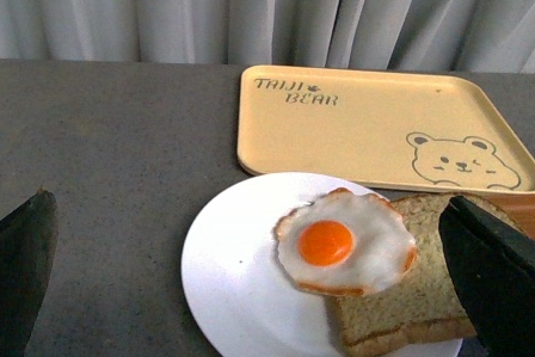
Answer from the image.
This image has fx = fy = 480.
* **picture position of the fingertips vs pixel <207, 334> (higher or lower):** higher
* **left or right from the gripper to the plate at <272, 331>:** right
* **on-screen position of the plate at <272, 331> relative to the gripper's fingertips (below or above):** below
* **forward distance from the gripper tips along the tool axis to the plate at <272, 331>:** 13.3 centimetres
